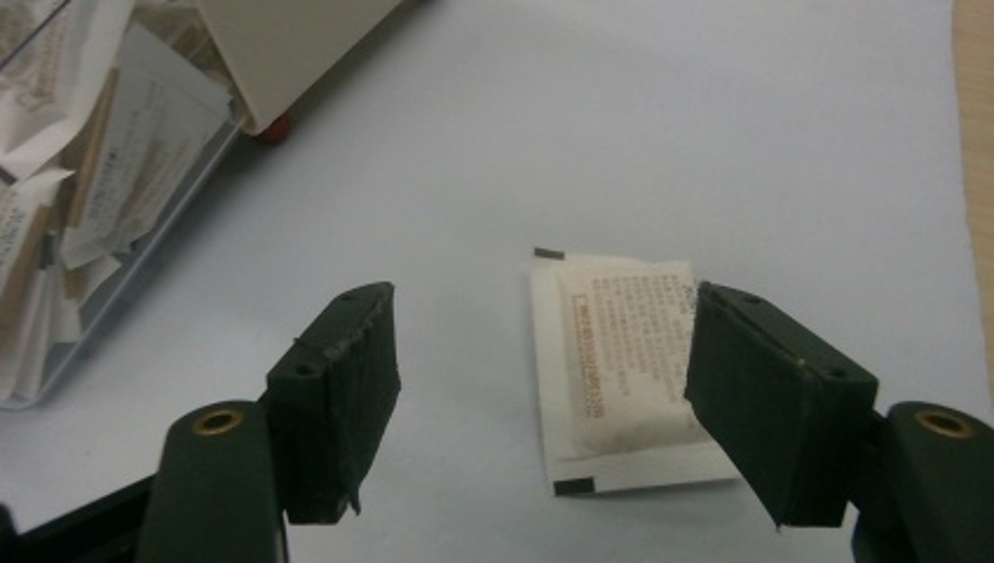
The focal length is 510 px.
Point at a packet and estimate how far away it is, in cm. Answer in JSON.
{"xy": [627, 439], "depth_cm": 12.6}
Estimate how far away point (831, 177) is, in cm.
18.3
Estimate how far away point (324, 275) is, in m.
0.166
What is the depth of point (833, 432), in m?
0.066
